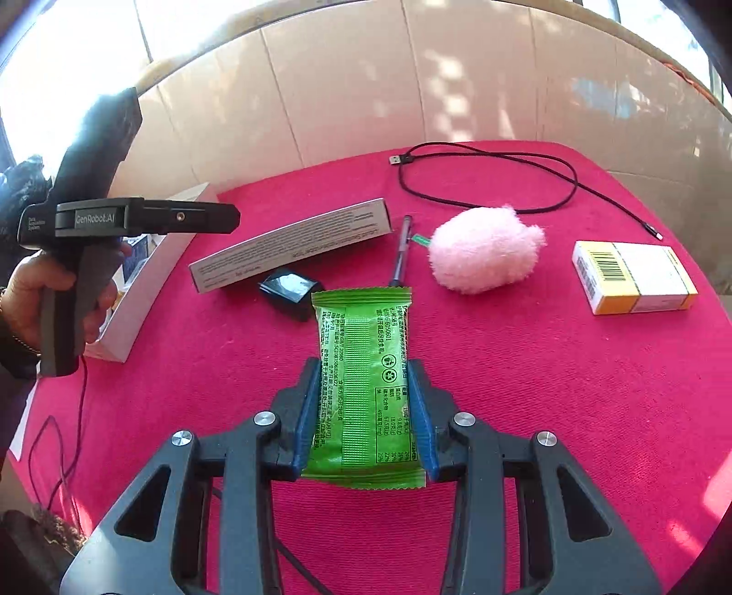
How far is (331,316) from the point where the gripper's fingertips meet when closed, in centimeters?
3.3

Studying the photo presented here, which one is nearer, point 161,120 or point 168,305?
point 168,305

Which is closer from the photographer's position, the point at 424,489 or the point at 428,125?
the point at 424,489

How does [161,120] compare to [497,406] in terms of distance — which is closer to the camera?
[497,406]

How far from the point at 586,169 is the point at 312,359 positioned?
420mm

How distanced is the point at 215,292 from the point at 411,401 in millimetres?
224

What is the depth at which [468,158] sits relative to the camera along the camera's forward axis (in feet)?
1.08

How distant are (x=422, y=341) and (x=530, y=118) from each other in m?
0.43

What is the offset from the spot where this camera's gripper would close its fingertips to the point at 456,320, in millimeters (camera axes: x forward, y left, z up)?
(44, -59, 23)

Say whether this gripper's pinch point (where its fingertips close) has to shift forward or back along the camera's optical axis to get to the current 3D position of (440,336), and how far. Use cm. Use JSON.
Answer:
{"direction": "forward", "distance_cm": 4.0}

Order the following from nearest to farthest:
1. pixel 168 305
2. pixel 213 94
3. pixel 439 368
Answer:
1. pixel 439 368
2. pixel 168 305
3. pixel 213 94

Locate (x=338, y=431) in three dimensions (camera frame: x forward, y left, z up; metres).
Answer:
(0.102, 0.009, -0.052)

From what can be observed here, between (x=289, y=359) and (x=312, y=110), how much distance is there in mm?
362

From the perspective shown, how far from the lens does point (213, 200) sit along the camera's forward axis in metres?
0.39

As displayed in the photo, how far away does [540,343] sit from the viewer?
0.15 m

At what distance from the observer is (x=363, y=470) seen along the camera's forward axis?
95mm

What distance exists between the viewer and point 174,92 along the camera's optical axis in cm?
28.6

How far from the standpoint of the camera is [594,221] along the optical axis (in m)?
0.20

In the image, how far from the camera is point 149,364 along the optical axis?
0.681 ft

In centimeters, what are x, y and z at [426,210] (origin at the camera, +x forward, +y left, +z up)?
(26.2, -6.2, 8.7)

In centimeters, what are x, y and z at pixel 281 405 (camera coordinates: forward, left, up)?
(8.7, 2.7, -3.5)

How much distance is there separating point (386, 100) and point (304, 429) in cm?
42.2

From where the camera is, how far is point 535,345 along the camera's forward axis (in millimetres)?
147

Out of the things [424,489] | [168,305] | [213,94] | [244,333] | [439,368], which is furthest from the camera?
[213,94]

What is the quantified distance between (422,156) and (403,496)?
380 mm

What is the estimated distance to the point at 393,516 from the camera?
10.6cm

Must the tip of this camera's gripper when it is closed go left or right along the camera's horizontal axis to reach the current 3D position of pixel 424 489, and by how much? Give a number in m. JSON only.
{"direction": "right", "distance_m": 0.029}
